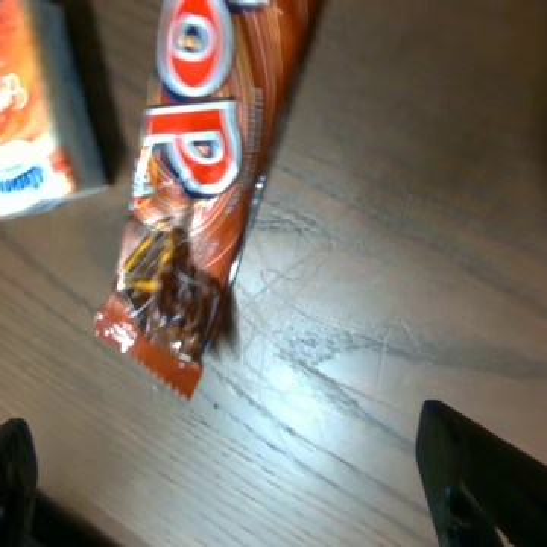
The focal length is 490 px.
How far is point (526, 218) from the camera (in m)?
0.145
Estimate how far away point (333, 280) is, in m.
0.174
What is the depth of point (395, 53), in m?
0.149
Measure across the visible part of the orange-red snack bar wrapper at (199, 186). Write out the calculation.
Actual size ≈ 4.7 cm
Endpoints: (135, 171), (257, 200)
Size in pixels = √((257 − 135)² + (200 − 171)²) = 125 px
